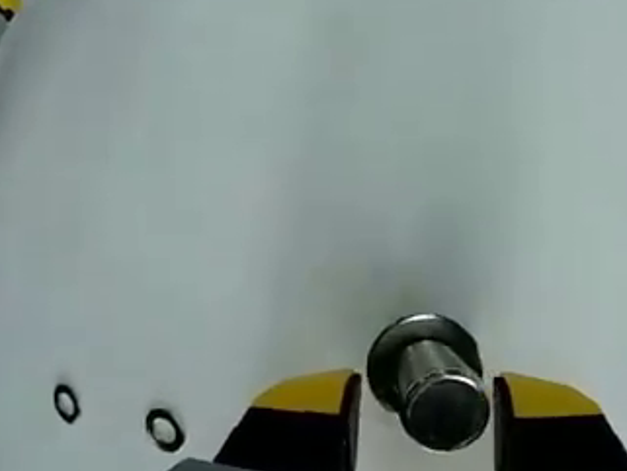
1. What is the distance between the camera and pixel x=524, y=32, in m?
Looks like 0.145m.
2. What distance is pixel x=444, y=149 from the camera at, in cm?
I'd estimate 14.5cm.
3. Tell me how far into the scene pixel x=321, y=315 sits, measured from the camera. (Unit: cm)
Around 14.5cm.
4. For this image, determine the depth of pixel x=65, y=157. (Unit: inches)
About 7.1in.
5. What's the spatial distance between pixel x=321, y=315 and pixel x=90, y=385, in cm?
About 11.5cm apart.
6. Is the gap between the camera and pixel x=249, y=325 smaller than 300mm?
yep
